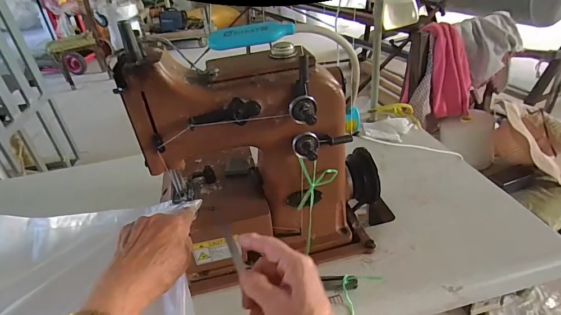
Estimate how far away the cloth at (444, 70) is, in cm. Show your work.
Edge pixels: (442, 22), (453, 117)
True size: about 30.6 cm
Apparent size = sqrt((453 - 442)^2 + (117 - 22)^2) = 96 px
Focal length: about 340 px
Depth = focal length * true size / apparent size = 340 * 30.6 / 96 = 108.4 cm
